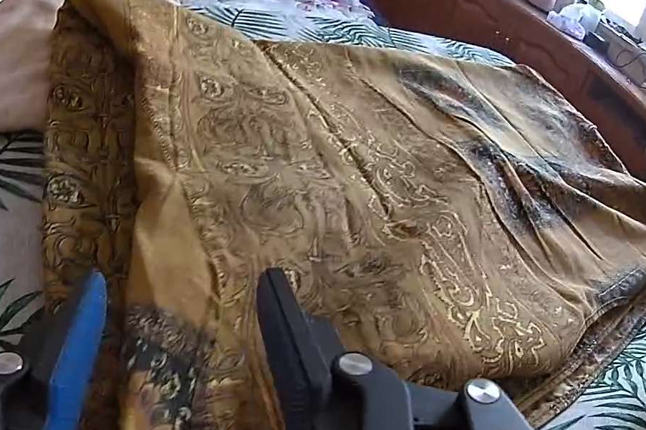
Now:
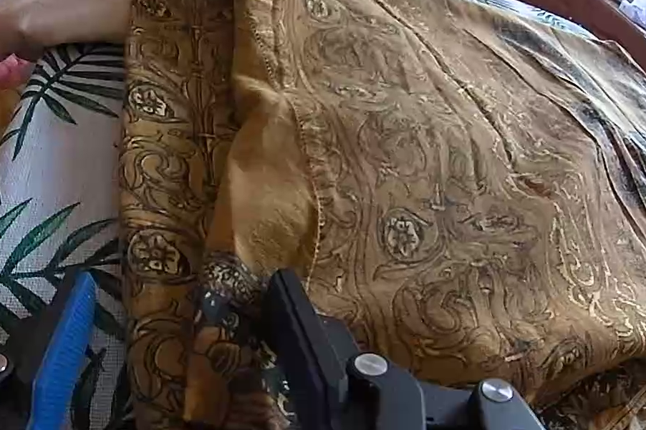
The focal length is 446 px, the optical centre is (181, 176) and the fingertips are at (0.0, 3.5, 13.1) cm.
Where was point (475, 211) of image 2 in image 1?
[349, 260]
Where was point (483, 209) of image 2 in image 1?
[358, 257]
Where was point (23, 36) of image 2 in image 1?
out of view
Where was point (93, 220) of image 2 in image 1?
[25, 292]
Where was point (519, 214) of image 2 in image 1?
[388, 256]
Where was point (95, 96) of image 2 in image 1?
[21, 183]
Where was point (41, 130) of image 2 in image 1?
out of view
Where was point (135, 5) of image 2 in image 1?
[51, 98]
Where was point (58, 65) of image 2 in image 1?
out of view
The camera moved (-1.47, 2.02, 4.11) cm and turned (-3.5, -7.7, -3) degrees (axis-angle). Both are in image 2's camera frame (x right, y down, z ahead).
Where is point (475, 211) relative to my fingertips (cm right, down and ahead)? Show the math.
Same point in image 1: (349, 260)
Lens distortion: too large to triangulate
Depth ≈ 13.8 cm
Right of the camera ≈ 10.8 cm
Down from the camera ≈ 1.3 cm
From the fingertips = (right, down, depth) - fingertips = (10.8, 1.3, 13.8) - (0.0, 3.5, 13.1) = (10.8, -2.2, 0.7) cm
If I closed now, would that point be between the fingertips? no
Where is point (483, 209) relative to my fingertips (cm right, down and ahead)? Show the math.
Same point in image 1: (358, 257)
Lens distortion: too large to triangulate
Depth ≈ 13.9 cm
Right of the camera ≈ 11.4 cm
Down from the camera ≈ 1.2 cm
From the fingertips = (right, down, depth) - fingertips = (11.4, 1.2, 13.9) - (0.0, 3.5, 13.1) = (11.4, -2.3, 0.8) cm
If I closed now, would that point be between the fingertips? no
